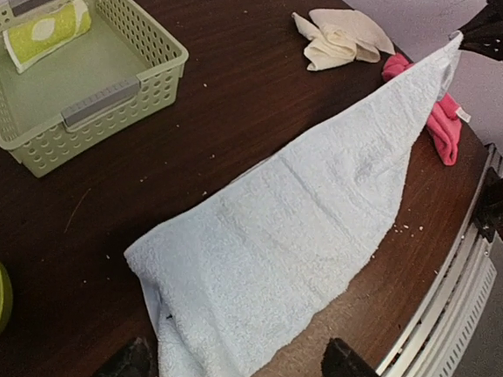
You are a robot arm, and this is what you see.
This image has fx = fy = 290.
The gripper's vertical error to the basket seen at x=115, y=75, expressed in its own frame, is 4 inches up.
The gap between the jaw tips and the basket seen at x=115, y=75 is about 15 inches.
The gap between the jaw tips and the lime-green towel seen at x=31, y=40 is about 17 inches.
